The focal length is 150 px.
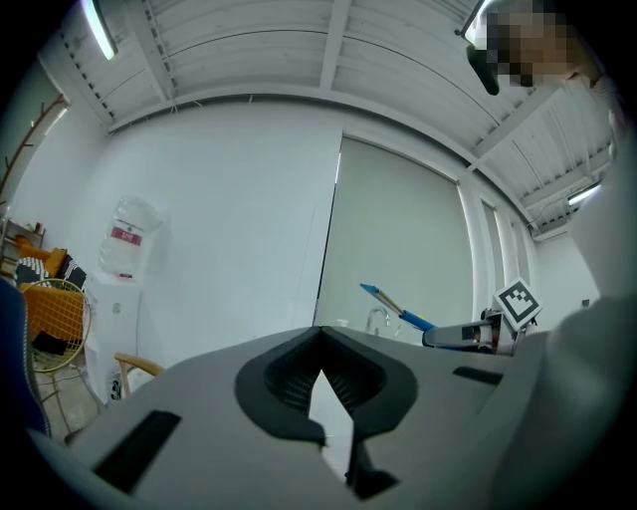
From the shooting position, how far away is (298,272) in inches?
29.40

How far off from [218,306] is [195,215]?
558 mm

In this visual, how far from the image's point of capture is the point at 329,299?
2.874 ft

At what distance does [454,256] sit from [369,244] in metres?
0.87

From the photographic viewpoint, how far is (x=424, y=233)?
1.07m

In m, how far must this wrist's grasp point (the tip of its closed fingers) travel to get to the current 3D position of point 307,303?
0.64

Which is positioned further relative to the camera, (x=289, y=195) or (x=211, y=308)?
(x=289, y=195)

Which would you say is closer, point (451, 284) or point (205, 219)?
point (205, 219)

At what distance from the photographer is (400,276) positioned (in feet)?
3.16

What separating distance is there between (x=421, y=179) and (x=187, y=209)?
1.94 meters

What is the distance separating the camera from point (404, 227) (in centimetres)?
105.7

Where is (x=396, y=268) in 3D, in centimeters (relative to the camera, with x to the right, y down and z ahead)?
(53.8, 9.0, 97.3)

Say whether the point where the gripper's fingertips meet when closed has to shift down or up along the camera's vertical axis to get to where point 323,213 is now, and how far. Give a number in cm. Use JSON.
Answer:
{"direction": "up", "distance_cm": 29.2}

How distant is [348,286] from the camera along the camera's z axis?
0.91 m

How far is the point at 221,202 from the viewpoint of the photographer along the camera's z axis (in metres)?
0.78

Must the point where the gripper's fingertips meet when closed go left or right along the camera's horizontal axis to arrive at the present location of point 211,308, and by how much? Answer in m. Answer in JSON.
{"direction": "left", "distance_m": 0.557}

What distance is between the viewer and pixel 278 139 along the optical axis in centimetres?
93.8

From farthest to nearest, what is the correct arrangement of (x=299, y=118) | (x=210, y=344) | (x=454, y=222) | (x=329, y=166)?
(x=454, y=222) → (x=299, y=118) → (x=329, y=166) → (x=210, y=344)

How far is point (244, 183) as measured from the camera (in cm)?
82.5

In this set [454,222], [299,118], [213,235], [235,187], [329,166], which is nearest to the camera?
[213,235]

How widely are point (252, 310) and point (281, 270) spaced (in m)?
0.24

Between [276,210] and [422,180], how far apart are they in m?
1.41

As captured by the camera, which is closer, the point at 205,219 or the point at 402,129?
the point at 205,219

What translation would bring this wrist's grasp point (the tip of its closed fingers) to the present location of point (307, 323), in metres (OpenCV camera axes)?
(-0.066, 0.277, 0.584)

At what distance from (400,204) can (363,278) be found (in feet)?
2.29

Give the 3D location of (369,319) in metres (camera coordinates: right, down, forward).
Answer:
(0.242, 0.305, 0.667)

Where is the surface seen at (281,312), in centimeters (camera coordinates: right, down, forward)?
(-18.3, 27.6, 69.3)
